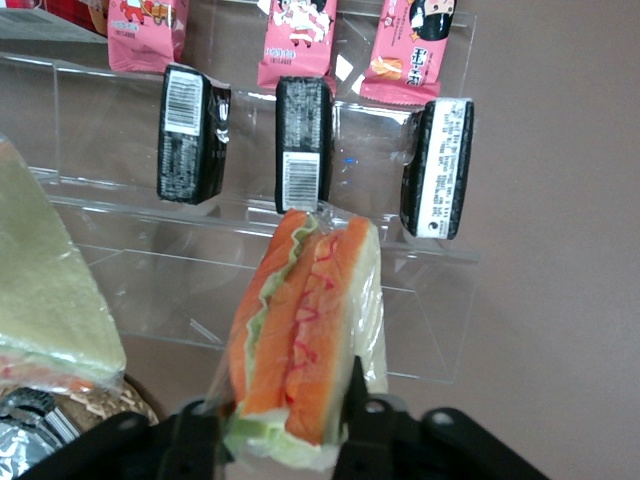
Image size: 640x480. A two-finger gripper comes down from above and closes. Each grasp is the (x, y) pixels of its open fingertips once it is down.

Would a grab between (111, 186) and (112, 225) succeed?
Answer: Yes

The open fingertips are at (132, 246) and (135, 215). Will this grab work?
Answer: No

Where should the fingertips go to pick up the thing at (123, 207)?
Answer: [[110, 189], [110, 221]]

